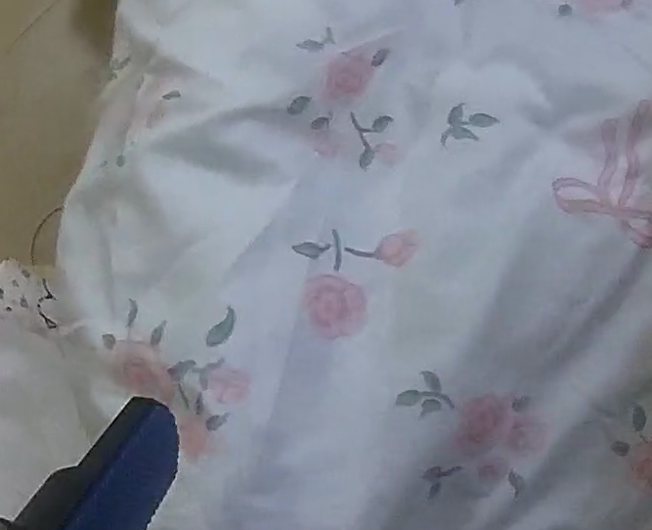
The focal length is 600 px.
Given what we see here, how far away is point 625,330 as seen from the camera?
7.45 inches

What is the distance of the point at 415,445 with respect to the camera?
0.171 meters

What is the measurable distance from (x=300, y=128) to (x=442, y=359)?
89 millimetres

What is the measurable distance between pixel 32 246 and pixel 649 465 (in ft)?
2.436

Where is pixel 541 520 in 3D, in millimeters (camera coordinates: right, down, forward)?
(66, 84, 174)

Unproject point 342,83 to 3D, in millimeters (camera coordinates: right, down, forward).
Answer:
(5, -64, 206)

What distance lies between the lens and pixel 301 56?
199 mm

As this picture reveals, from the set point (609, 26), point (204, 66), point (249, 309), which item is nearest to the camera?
point (249, 309)

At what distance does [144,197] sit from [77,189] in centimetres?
4.5

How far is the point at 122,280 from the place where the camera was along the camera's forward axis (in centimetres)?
18.8

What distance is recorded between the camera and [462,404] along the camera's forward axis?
0.175 metres

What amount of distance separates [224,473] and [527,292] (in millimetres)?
111

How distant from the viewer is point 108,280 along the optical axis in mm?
192

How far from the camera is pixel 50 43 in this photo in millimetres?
793

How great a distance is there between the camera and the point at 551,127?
0.212 metres

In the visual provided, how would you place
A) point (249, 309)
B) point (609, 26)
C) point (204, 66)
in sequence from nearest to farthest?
point (249, 309), point (204, 66), point (609, 26)

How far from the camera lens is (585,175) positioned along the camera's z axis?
20.6cm

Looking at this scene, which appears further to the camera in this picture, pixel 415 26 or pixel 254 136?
pixel 415 26

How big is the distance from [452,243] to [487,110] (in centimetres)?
5.7

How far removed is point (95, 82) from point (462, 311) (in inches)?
28.98

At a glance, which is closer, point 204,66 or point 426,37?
point 204,66

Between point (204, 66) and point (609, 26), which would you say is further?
point (609, 26)

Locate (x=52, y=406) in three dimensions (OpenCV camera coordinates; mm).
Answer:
(-261, 132, 515)
